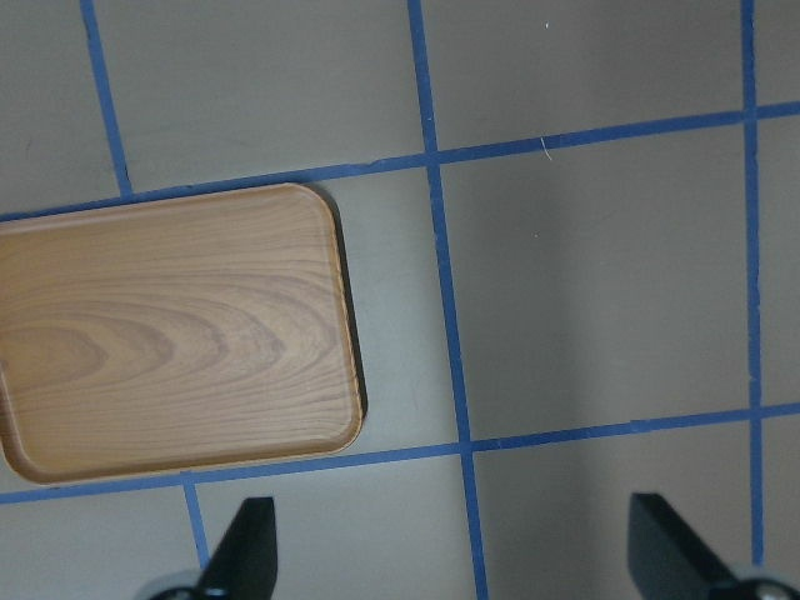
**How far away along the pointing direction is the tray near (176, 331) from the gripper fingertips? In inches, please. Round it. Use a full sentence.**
Looking down the gripper's axis, the fingertips are behind the tray near (176, 331) by 12 inches.

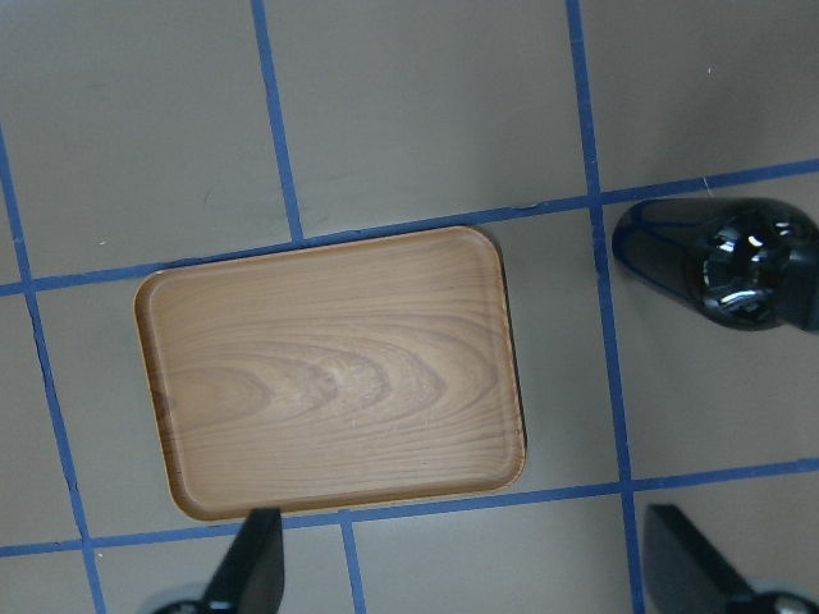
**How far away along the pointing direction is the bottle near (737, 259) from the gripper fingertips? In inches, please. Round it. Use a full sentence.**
Looking down the gripper's axis, the fingertips are behind the bottle near (737, 259) by 6 inches.

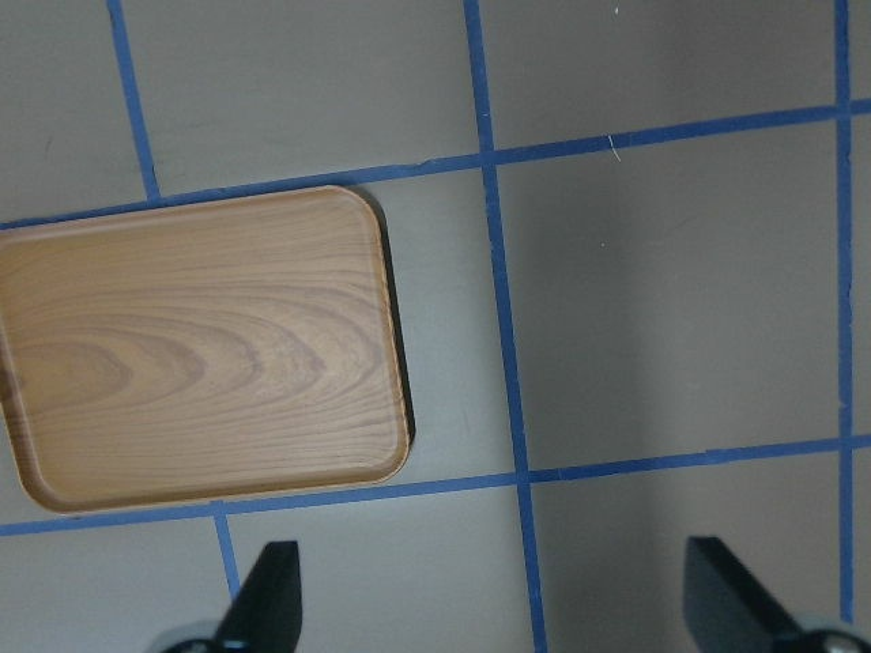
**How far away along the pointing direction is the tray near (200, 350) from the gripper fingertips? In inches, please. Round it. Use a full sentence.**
Looking down the gripper's axis, the fingertips are behind the tray near (200, 350) by 12 inches.

